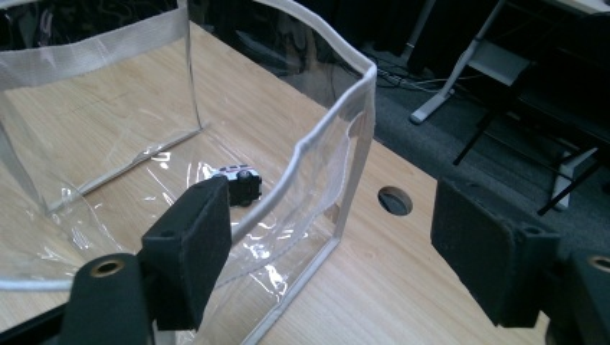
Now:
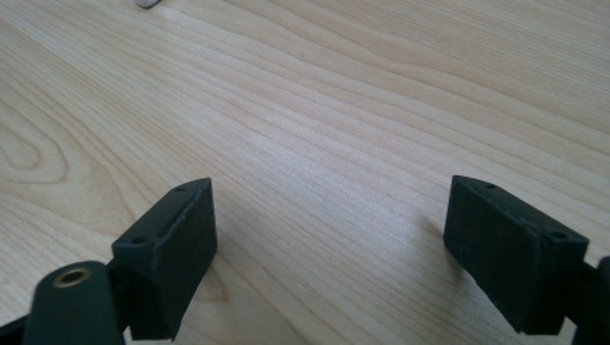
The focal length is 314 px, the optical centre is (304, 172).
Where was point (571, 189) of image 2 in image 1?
out of view
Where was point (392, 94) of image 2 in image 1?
out of view
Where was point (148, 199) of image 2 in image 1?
out of view
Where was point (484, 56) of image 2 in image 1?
out of view
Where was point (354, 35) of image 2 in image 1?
out of view
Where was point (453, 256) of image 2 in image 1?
on the gripper
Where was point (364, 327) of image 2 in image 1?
out of view
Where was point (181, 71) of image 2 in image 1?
out of view
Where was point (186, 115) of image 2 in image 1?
out of view
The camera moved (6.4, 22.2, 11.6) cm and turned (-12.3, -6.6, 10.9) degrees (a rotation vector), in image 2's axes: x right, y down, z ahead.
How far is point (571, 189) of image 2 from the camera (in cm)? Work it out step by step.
Match in image 1: out of view, so can't triangulate
Estimated depth: about 11.5 cm
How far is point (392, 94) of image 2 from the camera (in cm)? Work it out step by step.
Match in image 1: out of view, so can't triangulate
Estimated depth: about 13.7 cm
